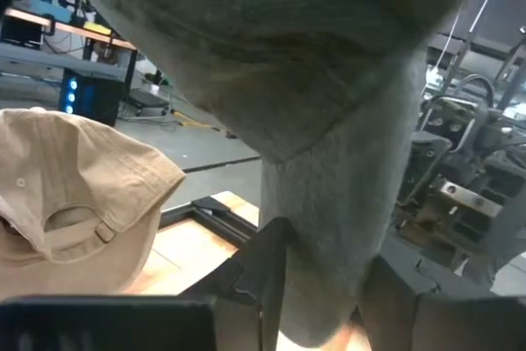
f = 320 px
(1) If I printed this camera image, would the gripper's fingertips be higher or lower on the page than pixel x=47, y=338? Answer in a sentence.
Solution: The gripper's fingertips are higher in the camera image.
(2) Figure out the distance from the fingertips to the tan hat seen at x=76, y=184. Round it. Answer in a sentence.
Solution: The straight-line distance between the gripper tips and the tan hat seen at x=76, y=184 is 31 cm.
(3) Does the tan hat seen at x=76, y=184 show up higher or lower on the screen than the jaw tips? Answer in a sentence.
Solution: In the picture, the tan hat seen at x=76, y=184 appears higher than the jaw tips.
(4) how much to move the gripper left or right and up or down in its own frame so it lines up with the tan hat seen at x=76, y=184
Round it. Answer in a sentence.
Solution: In the gripper's own frame, pointing the fingers straight at the tan hat seen at x=76, y=184 calls for a shift of 23 cm left and 6 cm down.
